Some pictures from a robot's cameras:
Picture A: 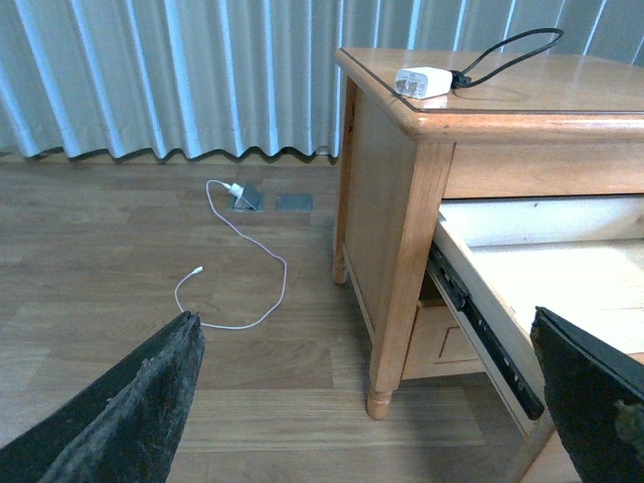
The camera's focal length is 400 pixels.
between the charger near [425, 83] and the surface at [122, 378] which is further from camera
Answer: the charger near [425, 83]
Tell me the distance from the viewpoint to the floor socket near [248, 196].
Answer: 133.5cm
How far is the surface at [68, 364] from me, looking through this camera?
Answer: 76.7cm
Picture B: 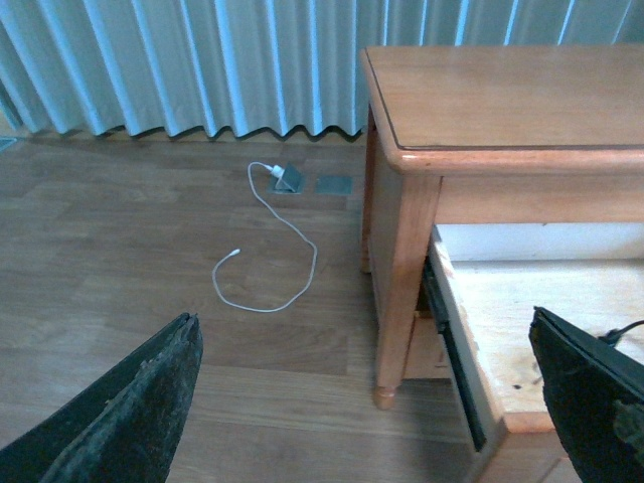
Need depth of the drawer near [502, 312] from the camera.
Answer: 48.3cm
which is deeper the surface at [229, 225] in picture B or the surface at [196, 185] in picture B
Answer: the surface at [196, 185] in picture B
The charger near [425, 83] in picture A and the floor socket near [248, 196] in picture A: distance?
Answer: 101.3cm
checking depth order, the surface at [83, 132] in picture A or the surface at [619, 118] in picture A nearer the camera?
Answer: the surface at [619, 118] in picture A
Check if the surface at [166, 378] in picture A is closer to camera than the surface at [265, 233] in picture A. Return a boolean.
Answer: true
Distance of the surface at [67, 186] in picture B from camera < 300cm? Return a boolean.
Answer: true
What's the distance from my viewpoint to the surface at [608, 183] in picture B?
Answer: 40.7cm
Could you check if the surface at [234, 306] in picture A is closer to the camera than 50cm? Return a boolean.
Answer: false
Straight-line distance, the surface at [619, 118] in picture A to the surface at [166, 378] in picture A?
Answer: 47.5cm
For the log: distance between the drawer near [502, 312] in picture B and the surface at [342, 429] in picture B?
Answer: 37.0cm
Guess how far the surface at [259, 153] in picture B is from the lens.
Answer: 158.6cm
